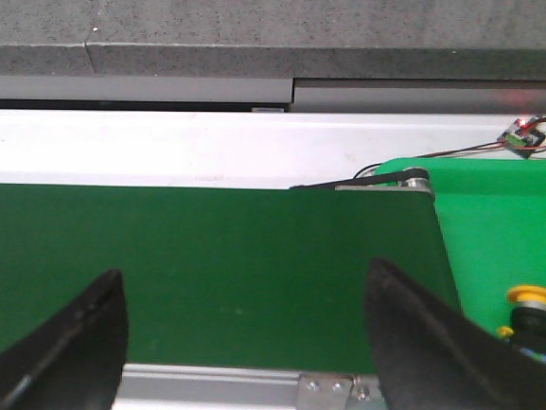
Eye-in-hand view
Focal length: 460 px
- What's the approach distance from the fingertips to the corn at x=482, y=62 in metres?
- not in this picture
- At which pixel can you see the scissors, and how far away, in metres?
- not in this picture
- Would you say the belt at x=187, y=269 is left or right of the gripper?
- left
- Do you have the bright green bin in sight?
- yes
